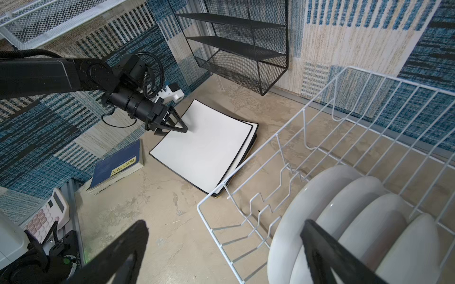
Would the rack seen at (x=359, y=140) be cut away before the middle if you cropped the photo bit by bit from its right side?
yes
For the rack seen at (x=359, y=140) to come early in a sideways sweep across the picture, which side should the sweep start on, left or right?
right
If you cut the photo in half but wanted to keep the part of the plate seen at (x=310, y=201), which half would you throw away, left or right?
left
